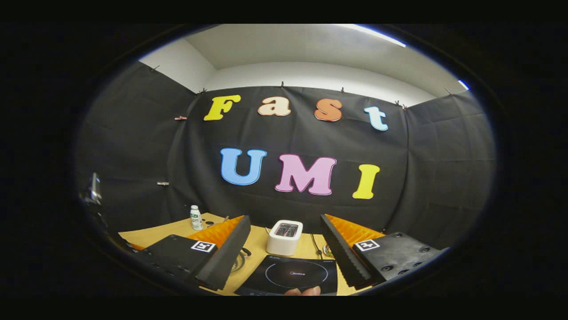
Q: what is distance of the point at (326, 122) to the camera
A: 0.759 meters.
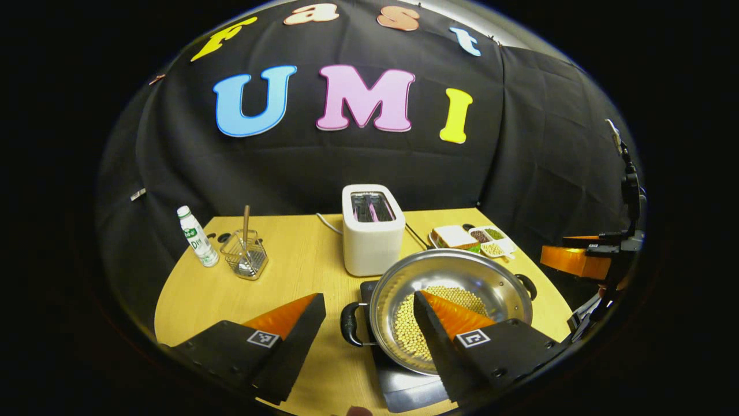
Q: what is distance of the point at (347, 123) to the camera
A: 0.624 meters.
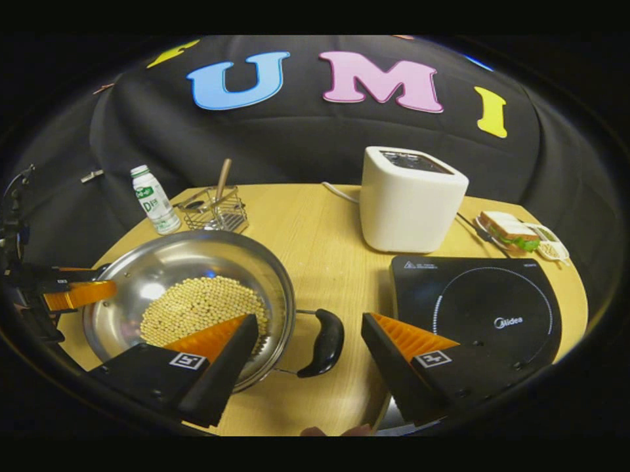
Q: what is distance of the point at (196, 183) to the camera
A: 0.653 meters.
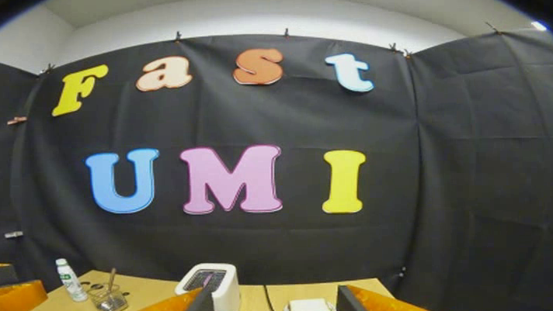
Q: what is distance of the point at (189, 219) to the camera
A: 0.753 meters.
